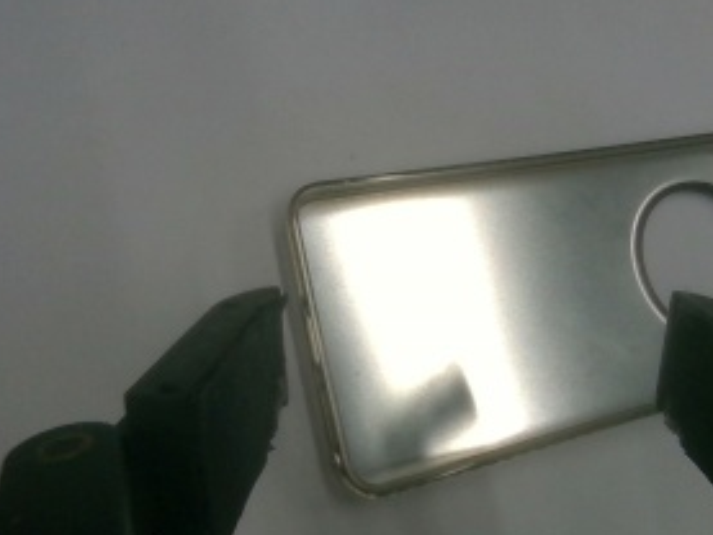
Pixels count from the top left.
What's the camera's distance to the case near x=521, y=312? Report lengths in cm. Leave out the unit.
15.6
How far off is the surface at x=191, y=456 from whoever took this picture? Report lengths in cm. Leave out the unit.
6.8
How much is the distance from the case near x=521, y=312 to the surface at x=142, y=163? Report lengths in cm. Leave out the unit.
10.9
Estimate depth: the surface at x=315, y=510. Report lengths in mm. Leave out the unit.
135
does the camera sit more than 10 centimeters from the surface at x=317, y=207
yes
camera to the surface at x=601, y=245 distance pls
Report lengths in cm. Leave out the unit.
16.5
